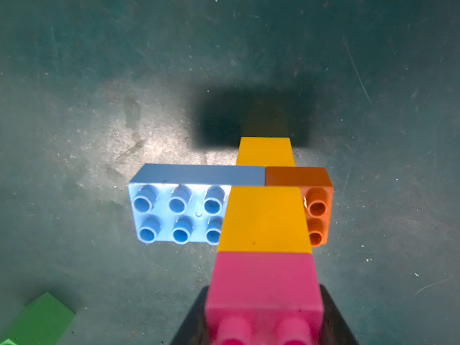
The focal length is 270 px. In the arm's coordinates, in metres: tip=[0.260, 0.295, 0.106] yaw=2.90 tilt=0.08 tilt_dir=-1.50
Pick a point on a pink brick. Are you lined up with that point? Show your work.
Pink brick: pixel (264, 298)
Where the gripper would land: (257, 303)
Error right in the image ≈ 0.003 m
Error up in the image ≈ 0.021 m
Image right, in the arm's axes = (cos(yaw), sin(yaw)) = (cos(2.90), sin(2.90)) = (-0.971, 0.239)
Image up, in the arm's axes = (-sin(yaw), cos(yaw)) = (-0.239, -0.971)
Move = error right × image right + error up × image up = 0.003 × (-0.971, 0.239) + 0.021 × (-0.239, -0.971) = (-0.008, -0.020) m
Target = tip + move = (0.260, 0.295) + (-0.008, -0.020) = (0.252, 0.275) m
Distance to move = √((-0.008)² + (-0.020)²) = 0.022 m
Lined up (within 0.02 m)? 0.022 ≥ 0.02, so no
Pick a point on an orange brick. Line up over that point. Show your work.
Orange brick: pixel (307, 178)
Where the gripper would land: (257, 303)
Error right in the image ≈ 0.021 m
Error up in the image ≈ 0.026 m
Image right, in the arm's axes = (cos(yaw), sin(yaw)) = (cos(2.90), sin(2.90)) = (-0.971, 0.239)
Image up, in the arm's axes = (-sin(yaw), cos(yaw)) = (-0.239, -0.971)
Move = error right × image right + error up × image up = 0.021 × (-0.971, 0.239) + 0.026 × (-0.239, -0.971) = (-0.027, -0.020) m
Target = tip + move = (0.260, 0.295) + (-0.027, -0.020) = (0.233, 0.275) m
Distance to move = √((-0.027)² + (-0.020)²) = 0.034 m
Lined up before the move (within 0.02 m)? 0.034 ≥ 0.02, so no
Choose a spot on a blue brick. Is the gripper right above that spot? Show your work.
Blue brick: pixel (179, 196)
Where the gripper would land: (257, 303)
Error right in the image ≈ -0.035 m
Error up in the image ≈ 0.020 m
Image right, in the arm's axes = (cos(yaw), sin(yaw)) = (cos(2.90), sin(2.90)) = (-0.971, 0.239)
Image up, in the arm's axes = (-sin(yaw), cos(yaw)) = (-0.239, -0.971)
Move = error right × image right + error up × image up = -0.035 × (-0.971, 0.239) + 0.020 × (-0.239, -0.971) = (0.029, -0.028) m
Target = tip + move = (0.260, 0.295) + (0.029, -0.028) = (0.289, 0.267) m
Distance to move = √(0.029² + (-0.028)²) = 0.040 m
Lined up (within 0.02 m)? 0.040 ≥ 0.02, so no
